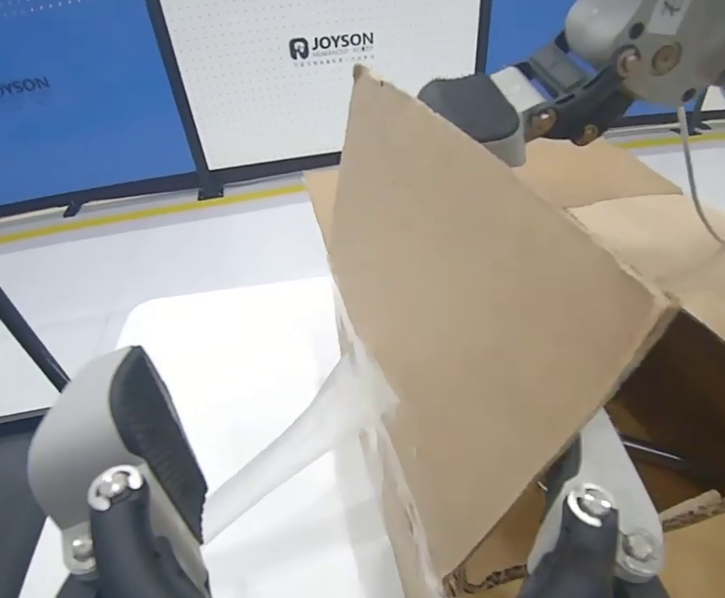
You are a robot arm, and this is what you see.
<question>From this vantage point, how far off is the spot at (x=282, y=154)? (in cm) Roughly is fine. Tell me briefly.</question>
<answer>The camera is separated from the spot at (x=282, y=154) by 239 centimetres.</answer>
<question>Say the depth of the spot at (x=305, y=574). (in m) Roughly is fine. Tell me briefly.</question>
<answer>Seen from the camera, the spot at (x=305, y=574) lies at a depth of 0.28 metres.</answer>
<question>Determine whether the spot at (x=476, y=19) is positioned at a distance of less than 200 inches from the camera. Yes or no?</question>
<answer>yes</answer>
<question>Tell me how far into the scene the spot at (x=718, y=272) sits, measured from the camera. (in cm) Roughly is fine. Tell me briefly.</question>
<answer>The estimated depth of the spot at (x=718, y=272) from the camera is 28 centimetres.</answer>
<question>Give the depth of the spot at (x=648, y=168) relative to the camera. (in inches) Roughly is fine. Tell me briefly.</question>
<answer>The spot at (x=648, y=168) lies at roughly 16 inches from the camera.</answer>
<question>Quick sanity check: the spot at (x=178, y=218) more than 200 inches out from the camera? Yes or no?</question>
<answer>no</answer>
